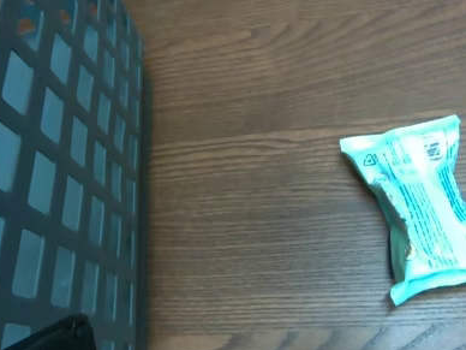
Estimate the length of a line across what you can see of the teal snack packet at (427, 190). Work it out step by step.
Physical span ≈ 11.5 cm
Edge pixels: (406, 126), (459, 283)
Span in the image = sqrt((459 - 406)^2 + (283 - 126)^2) = 166 px
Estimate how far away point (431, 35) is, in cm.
34.6
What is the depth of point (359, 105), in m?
0.33
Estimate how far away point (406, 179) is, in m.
0.26
